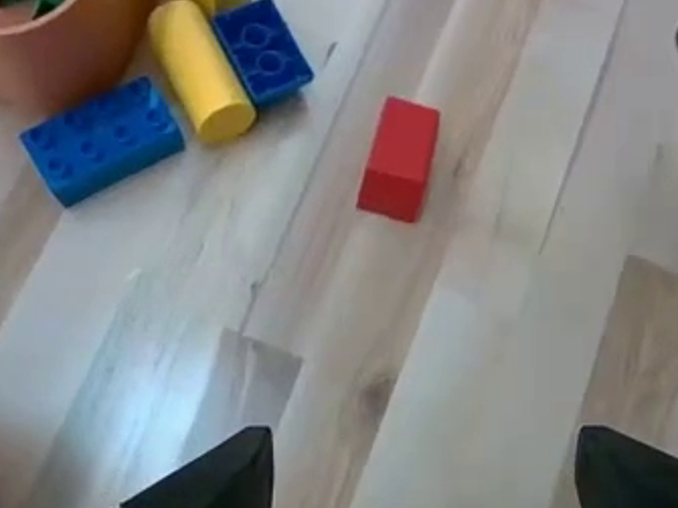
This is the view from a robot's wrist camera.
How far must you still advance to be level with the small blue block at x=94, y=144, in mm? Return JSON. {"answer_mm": 210}
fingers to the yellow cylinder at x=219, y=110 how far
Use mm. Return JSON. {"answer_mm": 237}
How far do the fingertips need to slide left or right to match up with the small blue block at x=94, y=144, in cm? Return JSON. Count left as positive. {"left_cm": 13.1}
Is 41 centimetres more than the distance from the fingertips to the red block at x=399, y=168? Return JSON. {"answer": true}
